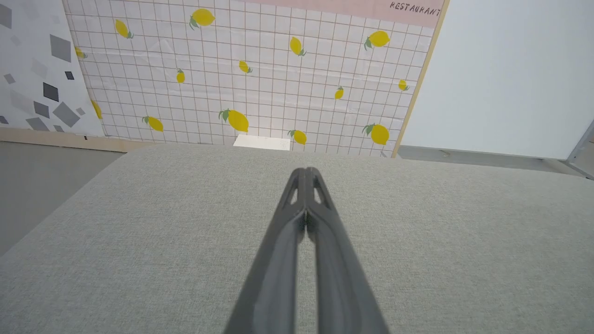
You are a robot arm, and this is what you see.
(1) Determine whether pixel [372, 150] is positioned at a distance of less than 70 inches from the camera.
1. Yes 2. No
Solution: 1. Yes
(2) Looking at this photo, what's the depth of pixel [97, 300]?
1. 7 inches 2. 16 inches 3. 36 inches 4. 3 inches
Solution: 1. 7 inches
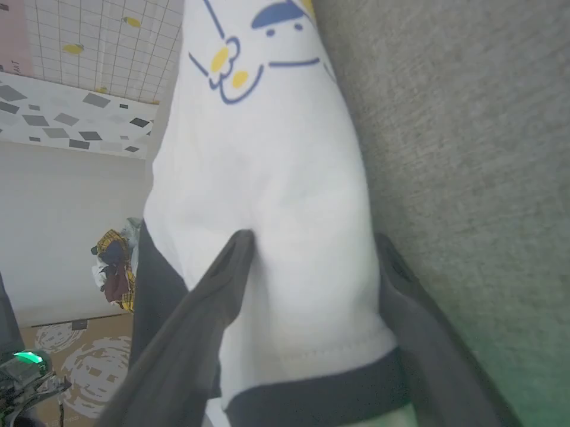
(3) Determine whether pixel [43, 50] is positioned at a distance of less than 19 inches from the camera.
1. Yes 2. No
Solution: 2. No
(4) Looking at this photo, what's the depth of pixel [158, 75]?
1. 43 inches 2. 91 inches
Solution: 1. 43 inches
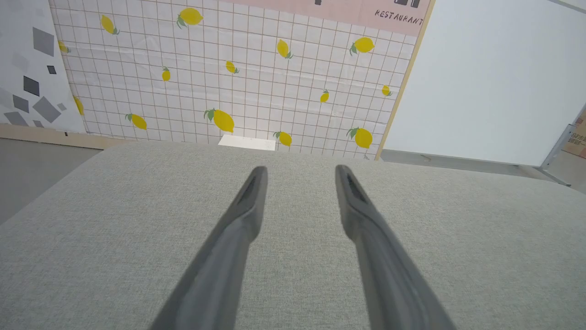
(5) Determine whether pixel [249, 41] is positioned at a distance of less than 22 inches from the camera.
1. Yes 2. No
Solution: 2. No
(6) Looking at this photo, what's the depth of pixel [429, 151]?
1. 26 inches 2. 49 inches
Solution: 2. 49 inches
